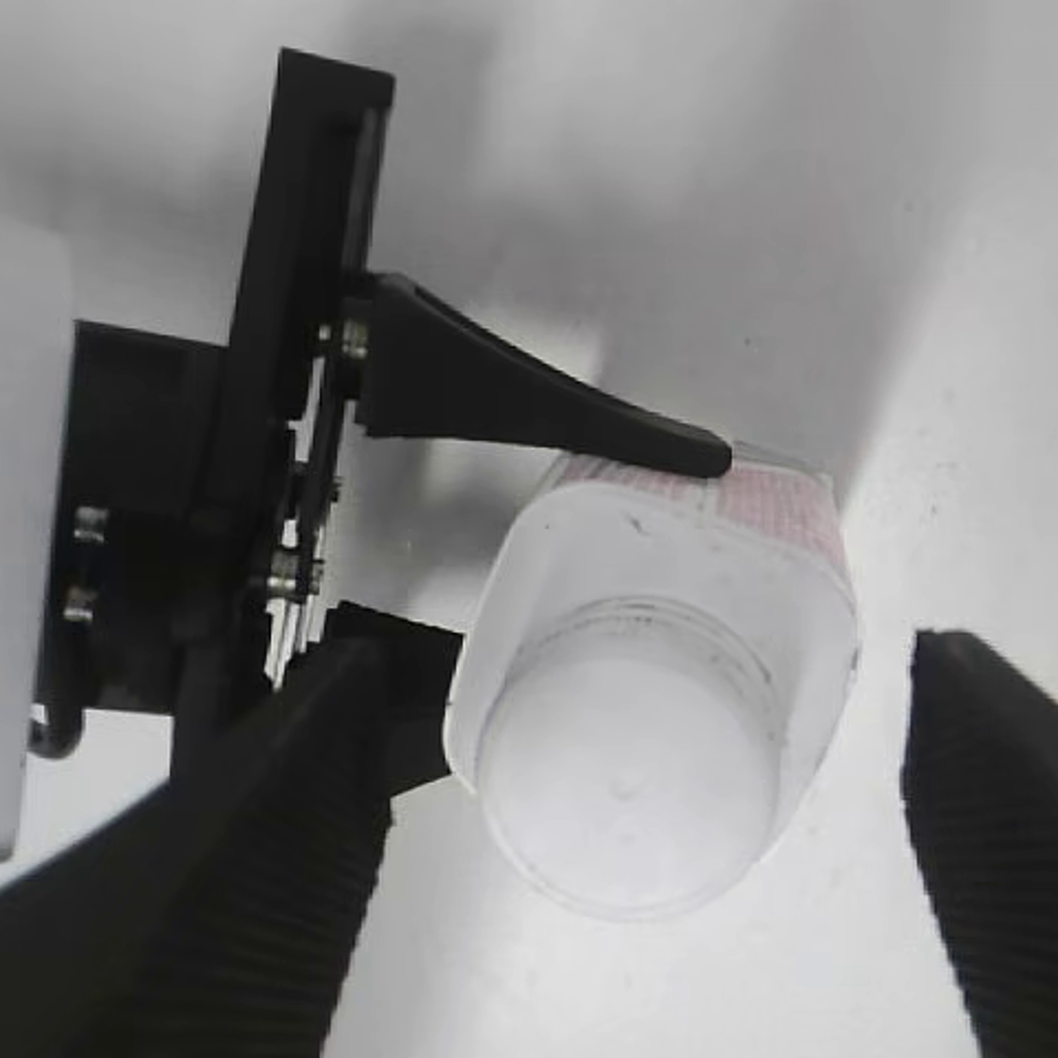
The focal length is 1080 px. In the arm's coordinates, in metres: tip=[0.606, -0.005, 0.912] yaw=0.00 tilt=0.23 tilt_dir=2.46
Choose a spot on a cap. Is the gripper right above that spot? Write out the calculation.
Cap: at (635, 759)
Where the gripper would land: (666, 665)
Error right in the image ≈ -0.003 m
Error up in the image ≈ -0.011 m
Image right, in the arm's axes = (cos(yaw), sin(yaw)) = (cos(0.00), sin(0.00)) = (1.000, 0.000)
Image up, in the arm's axes = (-sin(yaw), cos(yaw)) = (0.000, 1.000)
Move = error right × image right + error up × image up = -0.003 × (1.000, 0.000) + (-0.011) × (0.000, 1.000) = (-0.003, -0.011) m
New position = tip + move = (0.606, -0.005) + (-0.003, -0.011) = (0.603, -0.016) m
Distance to move = √((-0.003)² + (-0.011)²) = 0.011 m
Lined up (within 0.02 m)? 0.011 < 0.02, so yes
